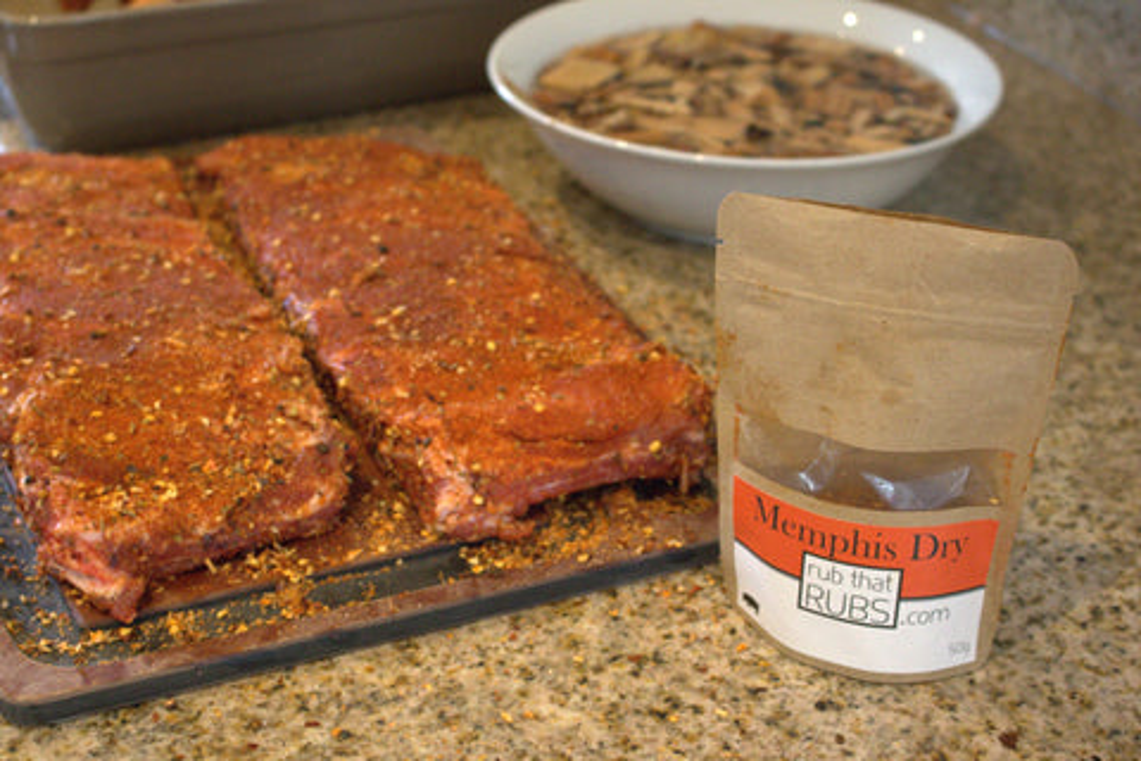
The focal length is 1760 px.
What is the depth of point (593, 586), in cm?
63.6
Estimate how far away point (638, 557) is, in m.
0.637
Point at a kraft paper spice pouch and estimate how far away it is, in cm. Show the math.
Location: (878, 426)
Edges: (868, 678), (883, 212)
Apparent size = sqrt((883 - 868)**2 + (678 - 212)**2) = 466 px
Real size ~ 15.0 cm
Depth = focal length * real size / apparent size = 1760 * 15.0 / 466 = 56.7 cm
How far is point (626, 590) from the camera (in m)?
0.639
